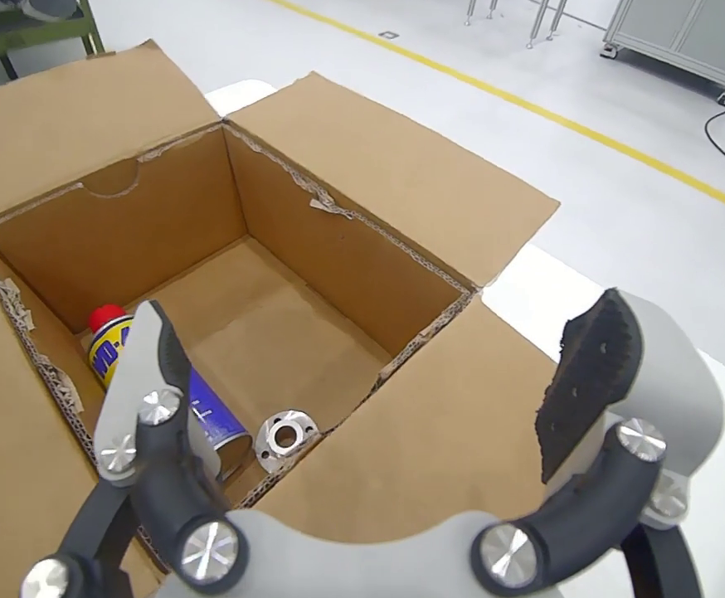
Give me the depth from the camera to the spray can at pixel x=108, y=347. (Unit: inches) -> Roughly 12.9 inches.
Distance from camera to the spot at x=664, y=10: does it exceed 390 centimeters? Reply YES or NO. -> NO.
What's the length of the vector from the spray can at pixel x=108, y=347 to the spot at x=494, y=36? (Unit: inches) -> Roughly 135.3 inches.
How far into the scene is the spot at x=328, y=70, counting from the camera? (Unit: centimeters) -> Roughly 228.6 centimeters.
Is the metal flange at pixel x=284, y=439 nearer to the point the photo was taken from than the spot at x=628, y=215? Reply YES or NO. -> YES.
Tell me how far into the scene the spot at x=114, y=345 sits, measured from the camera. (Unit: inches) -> Roughly 12.9 inches.
